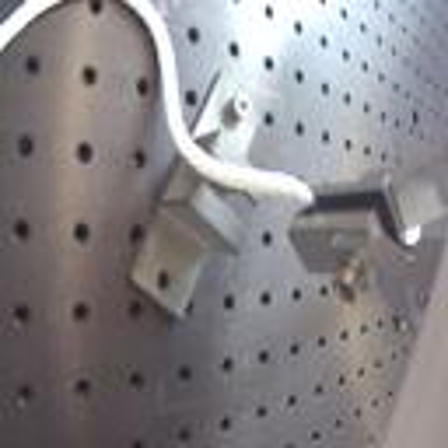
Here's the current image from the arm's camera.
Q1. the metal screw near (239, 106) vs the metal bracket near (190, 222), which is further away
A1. the metal screw

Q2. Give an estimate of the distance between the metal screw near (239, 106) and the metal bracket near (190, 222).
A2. about 5.7cm

